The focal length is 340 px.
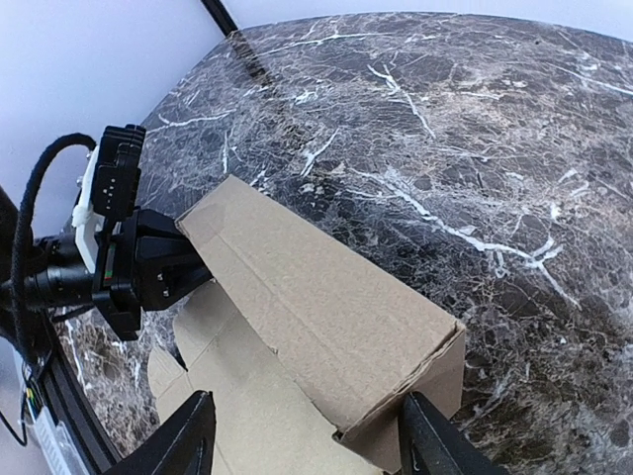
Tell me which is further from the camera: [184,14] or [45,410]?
[184,14]

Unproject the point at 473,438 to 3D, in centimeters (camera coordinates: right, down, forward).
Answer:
(10.2, 12.3, 16.7)

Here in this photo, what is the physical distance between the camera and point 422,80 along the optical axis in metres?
0.344

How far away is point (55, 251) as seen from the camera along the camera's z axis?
19.6 centimetres

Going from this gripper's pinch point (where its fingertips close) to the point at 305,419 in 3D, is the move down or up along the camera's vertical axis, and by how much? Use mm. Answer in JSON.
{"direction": "down", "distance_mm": 68}

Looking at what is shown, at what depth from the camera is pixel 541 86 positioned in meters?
0.273

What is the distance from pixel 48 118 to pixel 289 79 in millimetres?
478

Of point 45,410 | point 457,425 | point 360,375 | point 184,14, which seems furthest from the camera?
point 184,14

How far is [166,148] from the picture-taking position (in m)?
0.500

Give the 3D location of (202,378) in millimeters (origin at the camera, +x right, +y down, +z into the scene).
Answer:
(-87, 116, 257)

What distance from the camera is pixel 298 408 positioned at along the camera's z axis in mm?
209

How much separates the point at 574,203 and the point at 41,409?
652 mm

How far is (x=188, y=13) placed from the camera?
0.650 m

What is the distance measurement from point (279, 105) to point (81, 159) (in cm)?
44.6

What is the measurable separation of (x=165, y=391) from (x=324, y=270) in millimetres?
229

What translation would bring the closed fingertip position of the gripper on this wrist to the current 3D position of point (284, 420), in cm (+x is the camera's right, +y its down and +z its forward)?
(-1.6, 7.2, 11.5)

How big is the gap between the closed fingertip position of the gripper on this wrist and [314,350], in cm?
2.2

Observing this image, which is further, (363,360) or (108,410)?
(108,410)

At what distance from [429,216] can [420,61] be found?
9.01 inches

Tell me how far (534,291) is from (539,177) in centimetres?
10.0

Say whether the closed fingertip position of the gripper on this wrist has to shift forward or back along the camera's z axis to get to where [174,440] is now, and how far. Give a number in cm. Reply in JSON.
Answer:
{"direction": "back", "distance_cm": 2.9}

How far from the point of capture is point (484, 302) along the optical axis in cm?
20.8

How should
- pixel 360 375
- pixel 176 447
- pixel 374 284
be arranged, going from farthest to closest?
pixel 374 284
pixel 360 375
pixel 176 447

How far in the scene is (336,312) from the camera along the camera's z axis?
0.118 m

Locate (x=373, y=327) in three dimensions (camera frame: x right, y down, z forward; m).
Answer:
(0.022, 0.029, 0.108)

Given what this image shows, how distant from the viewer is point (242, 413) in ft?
0.739

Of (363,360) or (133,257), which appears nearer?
(363,360)
